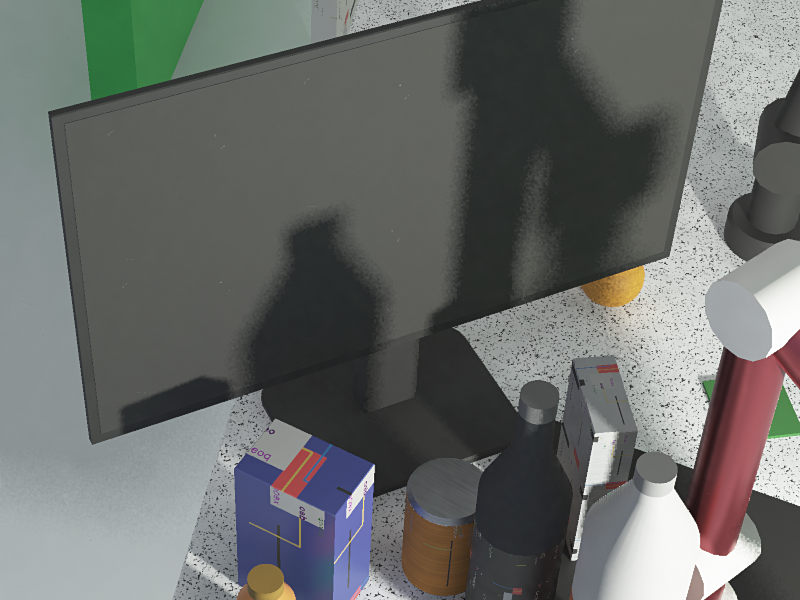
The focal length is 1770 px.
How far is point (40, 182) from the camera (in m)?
3.19
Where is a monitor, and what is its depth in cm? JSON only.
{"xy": [372, 215], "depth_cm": 150.1}
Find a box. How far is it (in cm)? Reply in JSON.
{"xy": [594, 438], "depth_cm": 147.8}
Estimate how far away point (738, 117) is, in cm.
206.0
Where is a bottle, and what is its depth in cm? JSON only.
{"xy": [522, 509], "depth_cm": 138.4}
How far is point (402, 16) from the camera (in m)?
2.17
